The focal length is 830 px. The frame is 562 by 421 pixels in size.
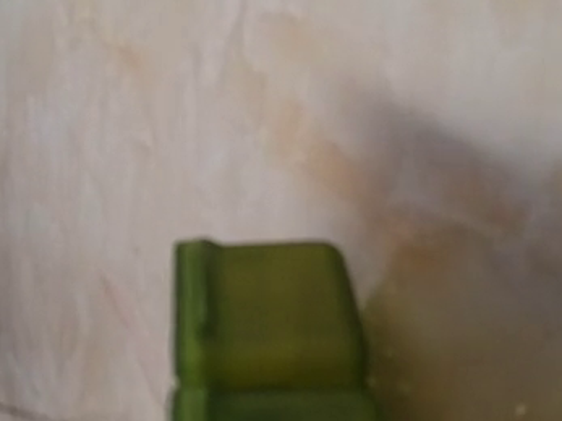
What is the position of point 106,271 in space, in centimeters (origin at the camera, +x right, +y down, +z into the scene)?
(-4.9, 1.7, 22.7)

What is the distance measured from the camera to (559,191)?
0.297ft

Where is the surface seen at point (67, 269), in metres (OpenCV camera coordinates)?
(-0.069, 0.019, 0.262)

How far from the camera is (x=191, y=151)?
0.573ft

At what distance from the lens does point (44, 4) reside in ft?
0.897

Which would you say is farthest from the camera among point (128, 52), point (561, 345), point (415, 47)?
point (128, 52)

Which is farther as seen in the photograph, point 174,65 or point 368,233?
point 174,65

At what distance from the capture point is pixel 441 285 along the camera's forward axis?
108mm

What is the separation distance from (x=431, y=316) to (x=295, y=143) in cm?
4.2

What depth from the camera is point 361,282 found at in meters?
0.124

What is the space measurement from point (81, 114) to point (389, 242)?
0.147 metres

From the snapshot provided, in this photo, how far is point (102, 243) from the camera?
229mm

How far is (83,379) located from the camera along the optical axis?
0.253m

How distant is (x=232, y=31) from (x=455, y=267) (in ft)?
0.238

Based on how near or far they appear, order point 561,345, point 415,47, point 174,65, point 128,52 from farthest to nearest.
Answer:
1. point 128,52
2. point 174,65
3. point 415,47
4. point 561,345

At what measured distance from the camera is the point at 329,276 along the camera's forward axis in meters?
0.099

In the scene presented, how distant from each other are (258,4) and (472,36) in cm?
5.6

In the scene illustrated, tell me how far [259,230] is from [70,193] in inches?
4.75

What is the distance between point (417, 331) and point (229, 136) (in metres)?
0.063

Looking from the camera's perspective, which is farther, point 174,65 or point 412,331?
point 174,65

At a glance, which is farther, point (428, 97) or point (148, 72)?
point (148, 72)

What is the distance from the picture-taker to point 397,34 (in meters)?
0.114

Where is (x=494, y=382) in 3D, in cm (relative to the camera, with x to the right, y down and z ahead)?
(2.7, 2.1, 10.0)
